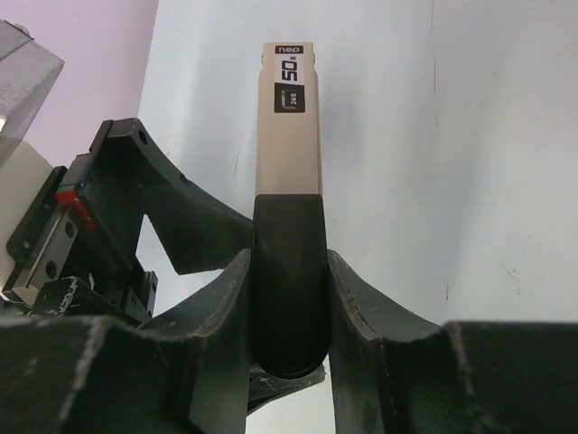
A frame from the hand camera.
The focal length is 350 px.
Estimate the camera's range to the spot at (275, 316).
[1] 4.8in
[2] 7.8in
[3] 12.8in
[1]
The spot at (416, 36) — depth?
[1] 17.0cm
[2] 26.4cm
[2]
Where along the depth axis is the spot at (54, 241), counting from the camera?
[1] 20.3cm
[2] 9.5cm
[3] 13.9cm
[3]
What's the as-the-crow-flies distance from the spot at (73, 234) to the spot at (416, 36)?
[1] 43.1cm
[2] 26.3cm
[2]
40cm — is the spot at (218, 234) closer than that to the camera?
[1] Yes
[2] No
[1]
